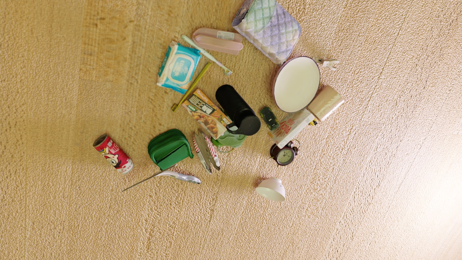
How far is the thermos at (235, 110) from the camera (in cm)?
96.5
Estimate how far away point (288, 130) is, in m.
1.13
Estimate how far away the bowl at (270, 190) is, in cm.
125.1
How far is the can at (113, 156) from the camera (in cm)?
102.3
